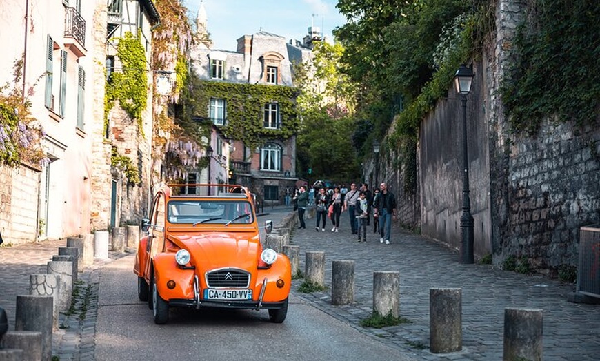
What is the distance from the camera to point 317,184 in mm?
49188

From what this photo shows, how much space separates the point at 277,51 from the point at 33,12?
48849 millimetres

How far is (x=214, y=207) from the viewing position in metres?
11.6

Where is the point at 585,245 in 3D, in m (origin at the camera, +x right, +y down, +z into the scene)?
(3.74, 0.85, 10.82)

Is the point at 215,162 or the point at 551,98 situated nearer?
the point at 551,98

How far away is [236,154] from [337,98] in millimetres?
11804

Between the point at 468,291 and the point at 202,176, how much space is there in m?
43.0

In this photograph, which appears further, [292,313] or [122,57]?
[122,57]

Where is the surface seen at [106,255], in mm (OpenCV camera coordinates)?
(-4558, 1779, 19469)

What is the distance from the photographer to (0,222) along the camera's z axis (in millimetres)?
19266

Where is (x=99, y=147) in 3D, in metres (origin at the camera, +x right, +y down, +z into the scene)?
(-7.43, -1.24, 30.64)

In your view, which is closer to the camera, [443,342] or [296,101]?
[443,342]

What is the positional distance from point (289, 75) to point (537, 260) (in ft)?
185

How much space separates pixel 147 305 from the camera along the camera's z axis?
1149 cm

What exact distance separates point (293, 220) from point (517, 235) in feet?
56.0

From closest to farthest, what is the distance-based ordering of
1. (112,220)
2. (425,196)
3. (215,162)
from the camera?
(425,196) < (112,220) < (215,162)

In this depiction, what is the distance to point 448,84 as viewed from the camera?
22266mm

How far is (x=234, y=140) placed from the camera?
6844 centimetres

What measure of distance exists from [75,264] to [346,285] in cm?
442

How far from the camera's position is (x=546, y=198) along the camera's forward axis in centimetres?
1477

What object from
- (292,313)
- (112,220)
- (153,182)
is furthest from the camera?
(153,182)

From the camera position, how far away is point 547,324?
377 inches

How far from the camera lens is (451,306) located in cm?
826
